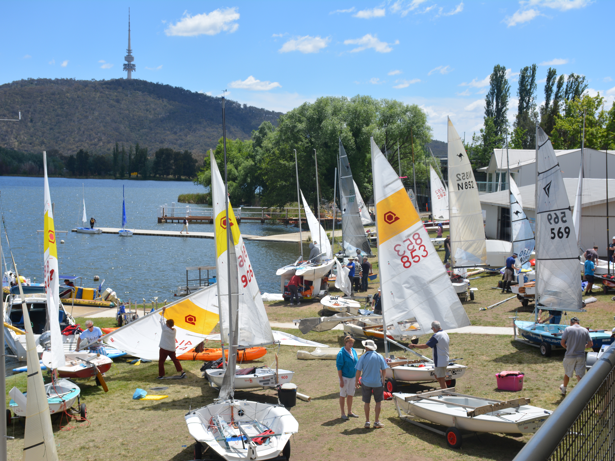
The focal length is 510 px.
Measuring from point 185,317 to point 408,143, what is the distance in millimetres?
46315

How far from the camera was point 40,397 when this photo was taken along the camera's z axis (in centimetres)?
711

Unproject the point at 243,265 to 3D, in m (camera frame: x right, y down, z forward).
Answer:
(-1.54, 0.83, 12.11)

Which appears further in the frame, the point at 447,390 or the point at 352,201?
the point at 352,201

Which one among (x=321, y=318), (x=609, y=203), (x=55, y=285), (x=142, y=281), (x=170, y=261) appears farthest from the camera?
(x=170, y=261)

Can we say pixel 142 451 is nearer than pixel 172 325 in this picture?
Yes

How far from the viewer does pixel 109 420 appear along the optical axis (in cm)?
1097

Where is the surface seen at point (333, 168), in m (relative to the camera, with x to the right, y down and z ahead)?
(2.89, -6.97, 56.73)

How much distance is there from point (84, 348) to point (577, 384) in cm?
1486

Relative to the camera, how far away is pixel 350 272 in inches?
965

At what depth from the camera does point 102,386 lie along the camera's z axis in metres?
12.9

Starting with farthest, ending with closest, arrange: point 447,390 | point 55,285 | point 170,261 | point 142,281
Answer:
1. point 170,261
2. point 142,281
3. point 55,285
4. point 447,390

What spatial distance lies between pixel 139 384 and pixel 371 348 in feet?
22.5

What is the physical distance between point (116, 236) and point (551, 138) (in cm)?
5225

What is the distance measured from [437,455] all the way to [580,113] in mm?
56655

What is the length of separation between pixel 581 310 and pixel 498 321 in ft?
11.9

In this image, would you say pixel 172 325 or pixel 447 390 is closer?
pixel 447 390

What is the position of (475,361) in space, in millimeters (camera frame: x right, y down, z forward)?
(4501, 3497, 13559)

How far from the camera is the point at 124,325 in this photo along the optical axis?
49.4 ft

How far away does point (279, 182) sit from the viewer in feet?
194

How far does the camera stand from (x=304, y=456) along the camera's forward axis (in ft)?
28.3

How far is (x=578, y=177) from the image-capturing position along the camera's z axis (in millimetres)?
38217

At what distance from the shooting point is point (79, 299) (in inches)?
985
